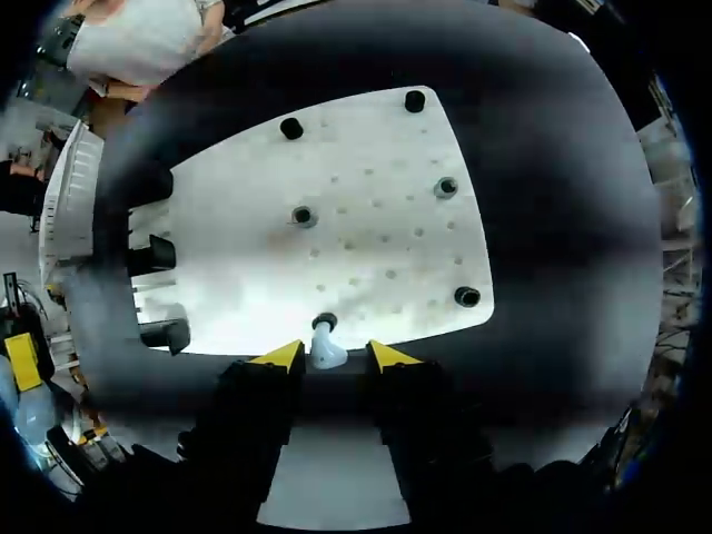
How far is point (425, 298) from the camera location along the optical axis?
12.5cm

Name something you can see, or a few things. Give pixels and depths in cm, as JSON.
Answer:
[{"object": "small pale earbud", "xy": [327, 353], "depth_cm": 10.1}, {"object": "board", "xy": [368, 238], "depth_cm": 13.0}]

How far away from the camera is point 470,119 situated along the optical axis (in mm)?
125

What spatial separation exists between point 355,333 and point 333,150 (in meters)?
0.110

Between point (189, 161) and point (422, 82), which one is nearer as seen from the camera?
point (422, 82)

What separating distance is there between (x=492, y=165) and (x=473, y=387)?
0.487 ft

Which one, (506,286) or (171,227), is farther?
(171,227)

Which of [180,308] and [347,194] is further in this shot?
[180,308]

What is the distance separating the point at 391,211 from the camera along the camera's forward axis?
12.8cm

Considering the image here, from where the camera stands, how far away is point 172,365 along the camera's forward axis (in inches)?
6.45

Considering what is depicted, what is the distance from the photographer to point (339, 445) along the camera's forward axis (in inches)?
5.44

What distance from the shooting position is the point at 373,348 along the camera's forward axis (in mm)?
106

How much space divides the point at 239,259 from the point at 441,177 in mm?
135

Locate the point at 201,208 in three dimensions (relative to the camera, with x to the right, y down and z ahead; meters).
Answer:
(-0.104, -0.038, 0.149)

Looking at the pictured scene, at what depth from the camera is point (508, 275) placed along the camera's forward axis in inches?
4.78

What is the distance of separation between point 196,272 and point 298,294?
0.083 meters

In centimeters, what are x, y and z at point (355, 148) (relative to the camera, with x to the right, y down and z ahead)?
(0.7, -6.7, 13.2)

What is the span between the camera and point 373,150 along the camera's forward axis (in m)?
0.130
